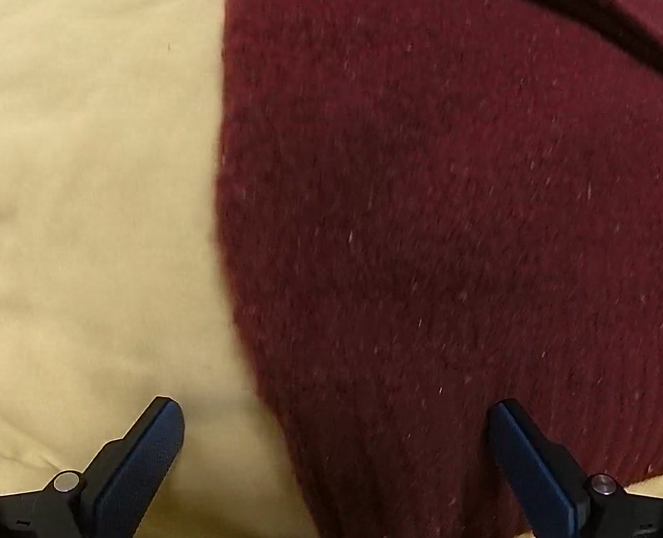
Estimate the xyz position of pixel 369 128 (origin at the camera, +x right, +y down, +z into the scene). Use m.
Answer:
(0.011, -0.043, 0.111)

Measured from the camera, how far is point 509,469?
0.09 m

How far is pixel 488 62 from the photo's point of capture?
0.406 feet

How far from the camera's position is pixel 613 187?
0.12m

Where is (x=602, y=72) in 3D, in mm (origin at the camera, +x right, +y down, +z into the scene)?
(132, -99, 134)

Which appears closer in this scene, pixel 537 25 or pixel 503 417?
pixel 503 417

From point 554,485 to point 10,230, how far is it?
17.4 centimetres

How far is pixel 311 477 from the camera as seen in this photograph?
3.71 inches

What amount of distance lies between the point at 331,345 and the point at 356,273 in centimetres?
2.1

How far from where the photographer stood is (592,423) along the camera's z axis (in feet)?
0.33

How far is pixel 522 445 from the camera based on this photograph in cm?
8.2

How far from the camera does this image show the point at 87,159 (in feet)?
0.34

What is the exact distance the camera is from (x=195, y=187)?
10.8 centimetres

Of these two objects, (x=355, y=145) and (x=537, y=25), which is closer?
(x=355, y=145)

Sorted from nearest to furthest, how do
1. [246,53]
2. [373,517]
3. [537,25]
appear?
1. [373,517]
2. [246,53]
3. [537,25]

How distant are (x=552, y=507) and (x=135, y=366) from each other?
11.3cm

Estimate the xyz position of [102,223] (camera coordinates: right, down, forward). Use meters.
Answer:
(-0.070, -0.015, 0.102)

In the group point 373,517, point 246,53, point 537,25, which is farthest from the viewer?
point 537,25

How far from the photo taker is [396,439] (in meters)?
0.10

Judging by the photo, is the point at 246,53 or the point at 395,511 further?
the point at 246,53

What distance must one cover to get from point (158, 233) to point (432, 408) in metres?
0.09

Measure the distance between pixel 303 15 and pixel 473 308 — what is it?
0.12 metres

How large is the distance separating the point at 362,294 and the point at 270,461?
5.4 centimetres
